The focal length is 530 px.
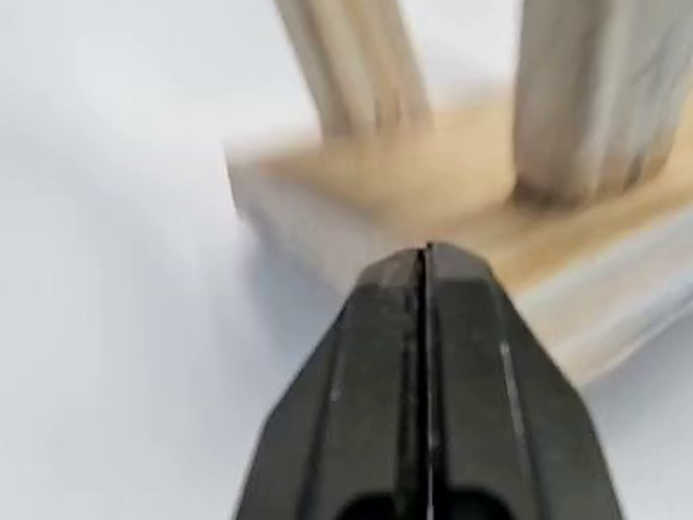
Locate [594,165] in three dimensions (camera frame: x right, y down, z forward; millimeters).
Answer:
(61, -23, 124)

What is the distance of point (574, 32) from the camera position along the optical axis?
105 mm

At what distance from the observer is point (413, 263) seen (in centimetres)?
8.3

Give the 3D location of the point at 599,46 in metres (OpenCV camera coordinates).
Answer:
(0.053, -0.045, 0.105)

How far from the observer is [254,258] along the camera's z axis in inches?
7.64

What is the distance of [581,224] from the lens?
122 mm

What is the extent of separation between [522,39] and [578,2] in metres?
0.02

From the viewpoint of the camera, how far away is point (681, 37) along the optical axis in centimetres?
11.3

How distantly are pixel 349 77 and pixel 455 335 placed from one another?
144 millimetres

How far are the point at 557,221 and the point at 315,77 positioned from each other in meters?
0.11

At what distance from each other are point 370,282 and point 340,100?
132 mm

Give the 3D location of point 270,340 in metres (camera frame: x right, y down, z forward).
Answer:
(-0.024, 0.026, 0.173)

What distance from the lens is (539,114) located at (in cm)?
12.1

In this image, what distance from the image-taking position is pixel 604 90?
11.1 cm

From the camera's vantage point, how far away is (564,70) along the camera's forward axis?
0.11m

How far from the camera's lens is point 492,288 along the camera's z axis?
2.88 inches
